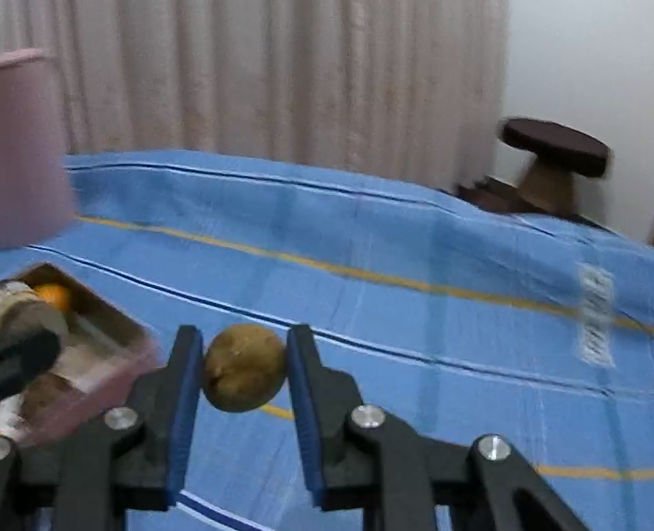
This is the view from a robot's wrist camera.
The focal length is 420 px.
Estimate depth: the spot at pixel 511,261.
The depth is 348 mm.

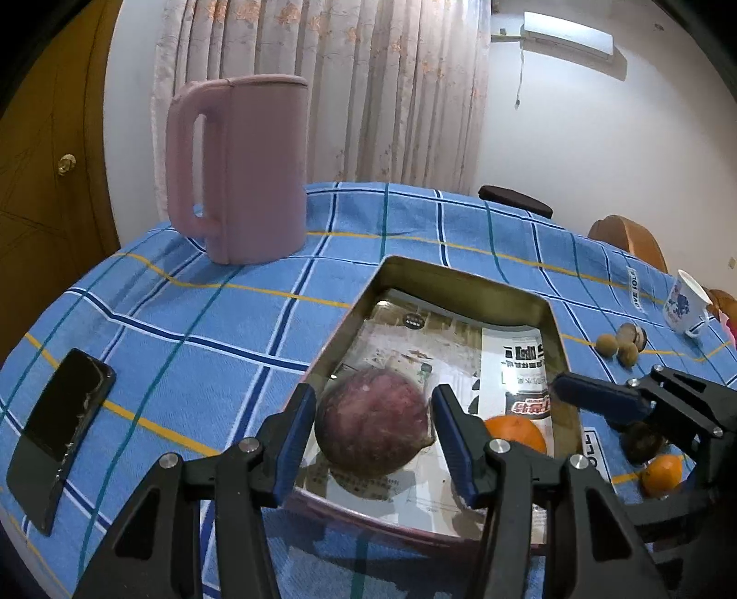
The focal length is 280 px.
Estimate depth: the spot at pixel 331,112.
The depth is 948 mm.

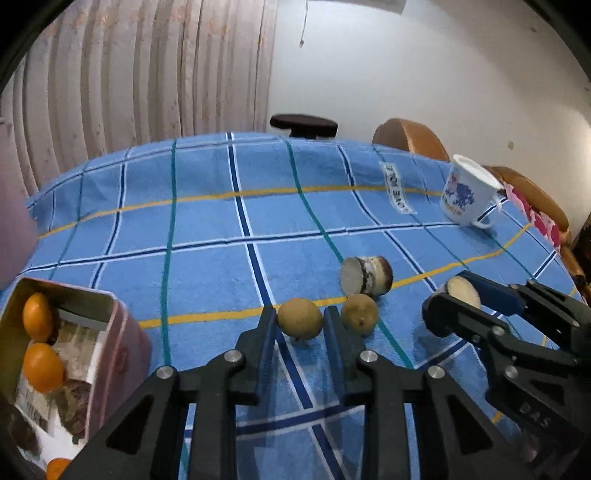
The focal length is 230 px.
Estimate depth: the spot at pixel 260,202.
The depth is 257 mm.

